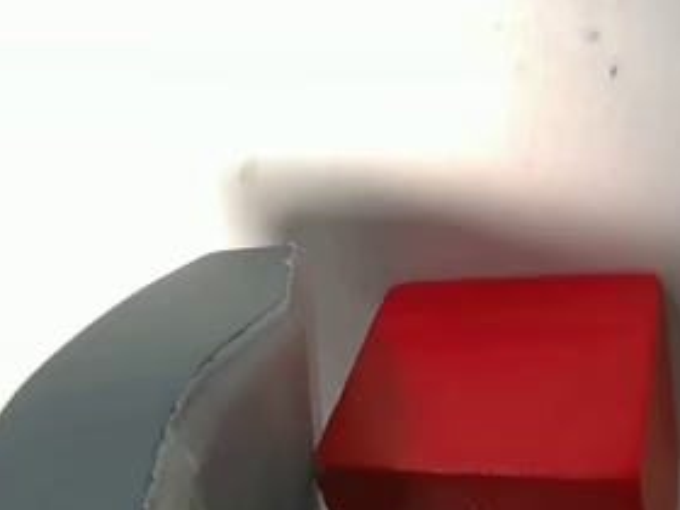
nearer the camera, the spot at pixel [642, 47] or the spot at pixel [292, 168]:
The spot at pixel [642, 47].
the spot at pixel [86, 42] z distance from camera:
14 cm.
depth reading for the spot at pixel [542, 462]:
11 cm.
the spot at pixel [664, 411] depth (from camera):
13 cm.
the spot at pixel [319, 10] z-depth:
13 cm.
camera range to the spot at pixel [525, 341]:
13 cm.
